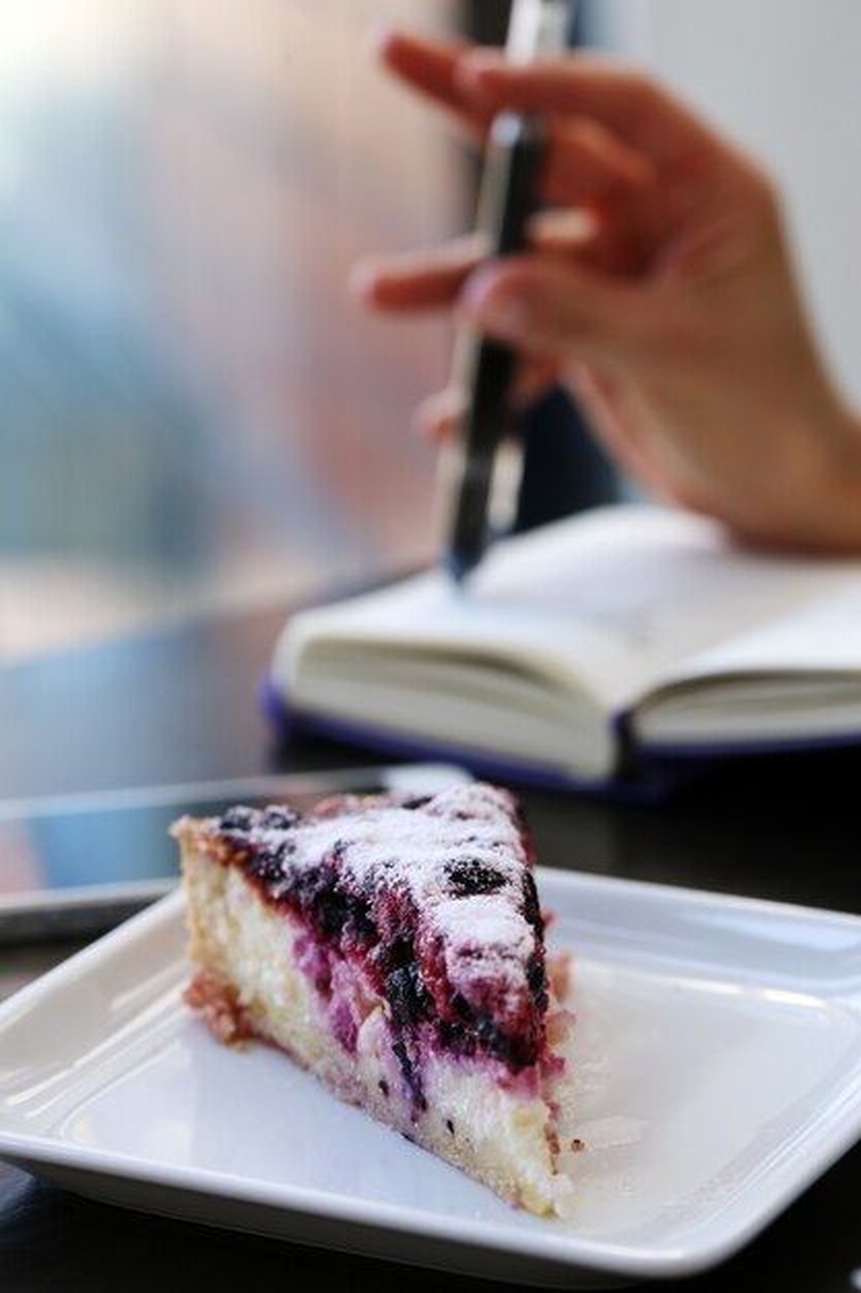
1. Estimate, in the real 3D scene, the distance from the surface at (374,895) to the slice of cake near (393,965).
0.6 in
2. What's the z-distance of the slice of cake from the camera?
A) 10.5 in
B) 20.9 in
C) 5.2 in
B
3. is the surface at (657,610) behind the surface at (376,1037) depth-wise
A) No
B) Yes
B
4. what is distance between the surface at (209,922) and the surface at (657,610)
A) 4.6 in
B) 9.5 in
B
5. What's the distance to the surface at (374,895) from the camera position?
A) 21.2 in
B) 11.1 in
A
6. How far off is the surface at (209,922) from whoever took this picture?
A) 22.8 in
B) 48.4 in
C) 102.9 in
A
